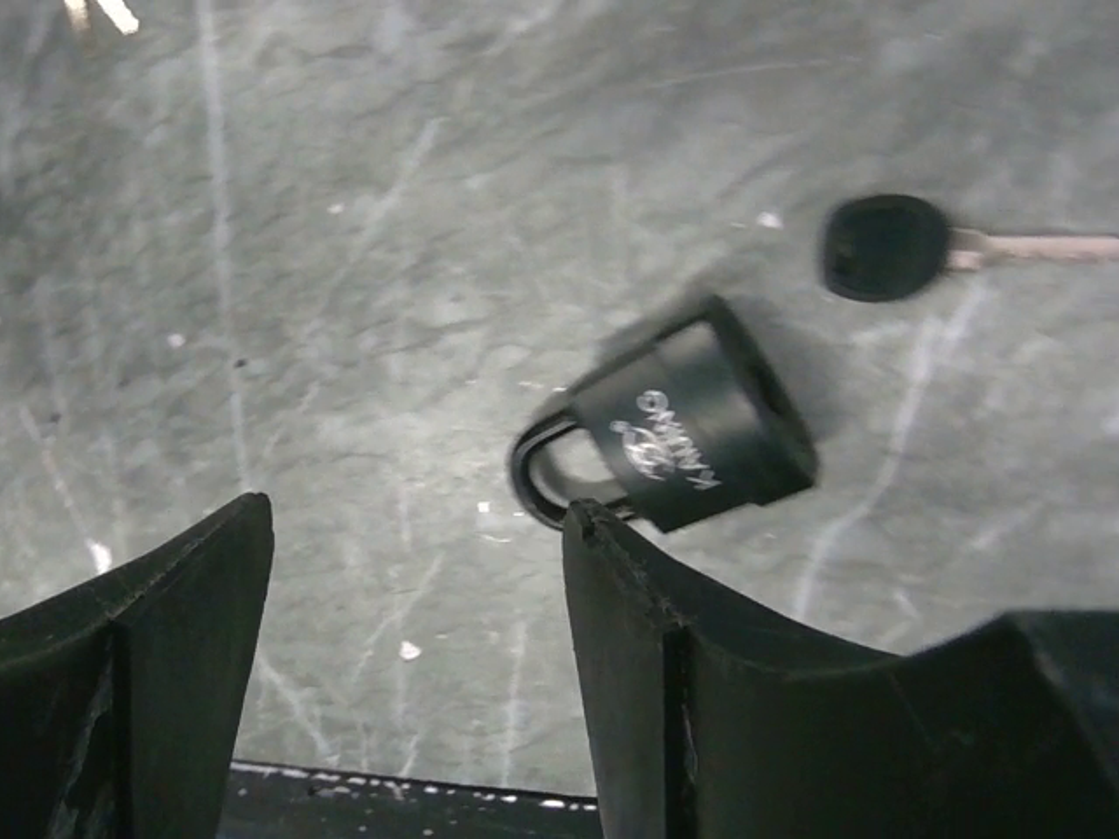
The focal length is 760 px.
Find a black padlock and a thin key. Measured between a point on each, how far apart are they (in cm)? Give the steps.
Black padlock: at (682, 409), depth ≈ 20.3 cm
Thin key: at (976, 249), depth ≈ 18.5 cm
Gap in the image plane ≈ 7.8 cm
Depth gap = 20.3 − 18.5 = 1.8 cm
Total distance = √(gap in the image plane² + depth gap²) = √(7.8² + 1.8²) = 8.0 cm
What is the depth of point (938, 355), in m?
0.20
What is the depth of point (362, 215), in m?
0.25
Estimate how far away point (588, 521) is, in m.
0.12
